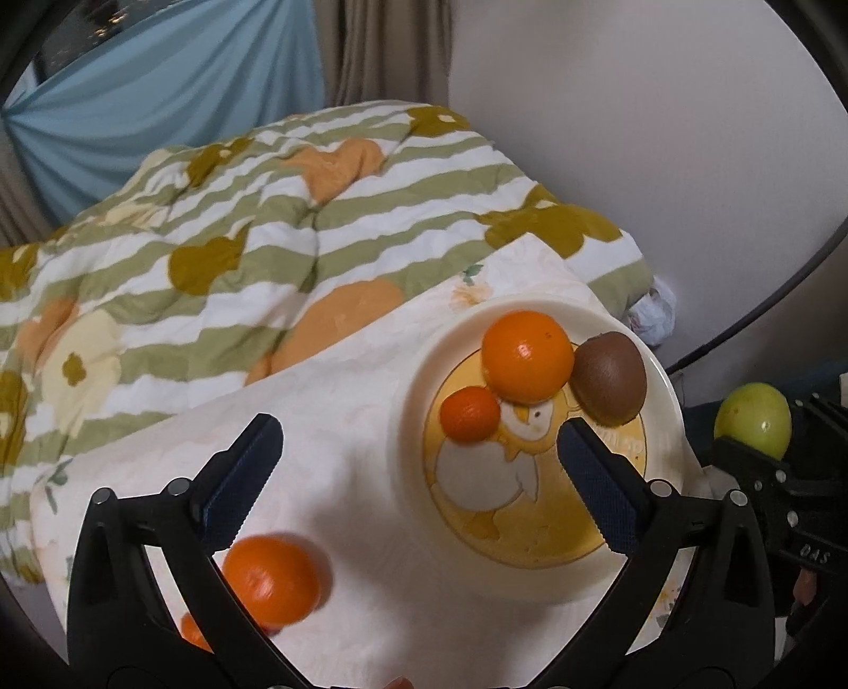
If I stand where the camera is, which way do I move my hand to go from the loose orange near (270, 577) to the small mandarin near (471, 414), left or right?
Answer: right
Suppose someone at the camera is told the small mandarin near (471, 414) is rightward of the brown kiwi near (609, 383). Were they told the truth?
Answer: no
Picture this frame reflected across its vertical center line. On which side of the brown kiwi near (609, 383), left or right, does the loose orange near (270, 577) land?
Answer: right
